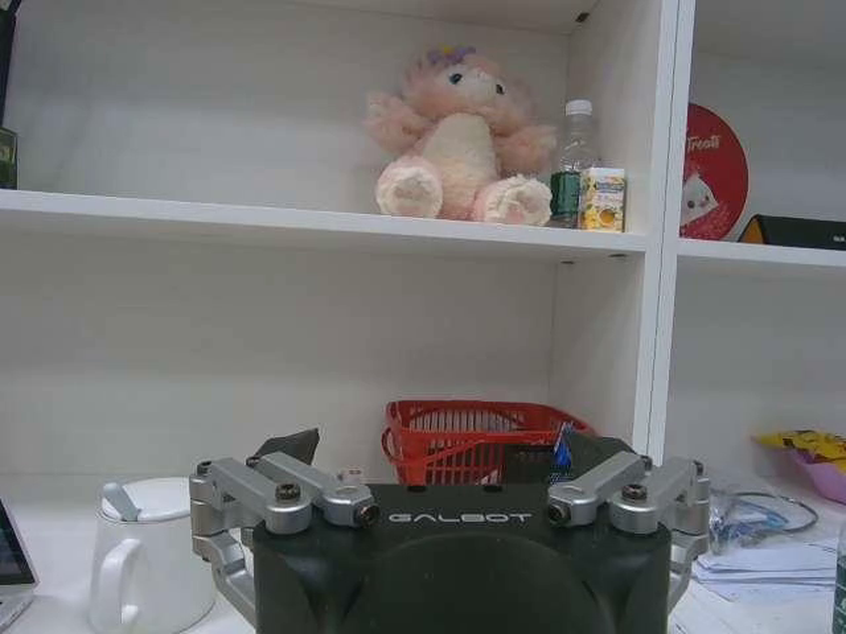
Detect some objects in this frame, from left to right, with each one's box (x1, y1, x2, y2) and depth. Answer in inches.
white mug: [89, 478, 215, 634]; 14.8 in
pink plush toy: [366, 48, 555, 225]; 24.9 in
red plastic basket: [382, 400, 595, 485]; 23.1 in
clear plastic bottle: [549, 99, 600, 229]; 25.2 in
yellow juice box: [579, 168, 625, 232]; 23.1 in
black box: [739, 215, 846, 250]; 29.0 in
yellow snack bag: [755, 431, 846, 461]; 29.9 in
pink bowl: [789, 450, 846, 505]; 28.8 in

